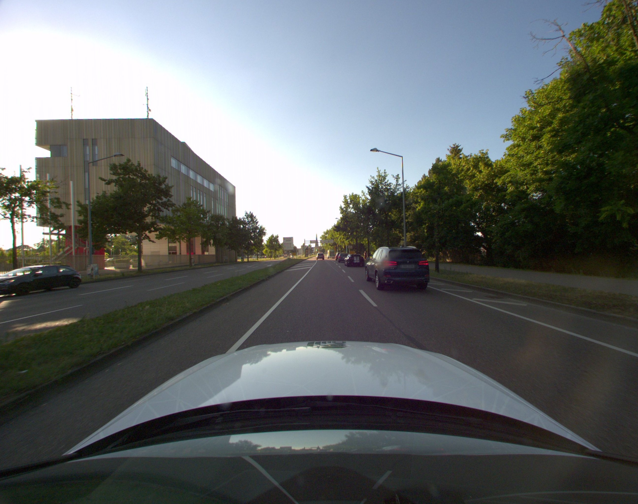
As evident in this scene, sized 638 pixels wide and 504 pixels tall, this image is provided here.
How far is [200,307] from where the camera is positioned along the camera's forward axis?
20.1 ft

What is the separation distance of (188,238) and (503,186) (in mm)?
37257

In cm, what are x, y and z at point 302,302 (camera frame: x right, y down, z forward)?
(-63, 156, 724)

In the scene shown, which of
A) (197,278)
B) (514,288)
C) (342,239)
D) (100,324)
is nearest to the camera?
(100,324)

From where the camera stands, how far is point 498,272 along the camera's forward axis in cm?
1341

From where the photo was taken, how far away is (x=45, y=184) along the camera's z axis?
15962 millimetres

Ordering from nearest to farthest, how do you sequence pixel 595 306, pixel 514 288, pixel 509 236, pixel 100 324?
pixel 100 324 < pixel 595 306 < pixel 514 288 < pixel 509 236

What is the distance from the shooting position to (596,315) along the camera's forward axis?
525cm

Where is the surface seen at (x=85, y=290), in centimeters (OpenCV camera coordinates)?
(-1307, 213, 1309)

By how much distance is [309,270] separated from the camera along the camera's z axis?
21.3 m

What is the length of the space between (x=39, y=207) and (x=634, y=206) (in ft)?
108

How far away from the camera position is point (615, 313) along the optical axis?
16.4 ft

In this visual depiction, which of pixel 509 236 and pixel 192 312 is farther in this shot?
pixel 509 236

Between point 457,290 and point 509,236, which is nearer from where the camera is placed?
point 457,290

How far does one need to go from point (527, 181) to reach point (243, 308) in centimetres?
1592

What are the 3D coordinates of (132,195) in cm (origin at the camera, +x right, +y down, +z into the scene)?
(-1798, -515, 2252)

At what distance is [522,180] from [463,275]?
20.1 feet

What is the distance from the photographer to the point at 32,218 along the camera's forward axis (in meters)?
16.0

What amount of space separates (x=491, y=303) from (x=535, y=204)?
33.3ft

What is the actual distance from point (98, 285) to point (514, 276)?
23.9 m

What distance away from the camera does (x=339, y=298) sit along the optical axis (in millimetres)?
7939

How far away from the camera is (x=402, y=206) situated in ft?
74.5

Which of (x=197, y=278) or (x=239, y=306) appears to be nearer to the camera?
(x=239, y=306)
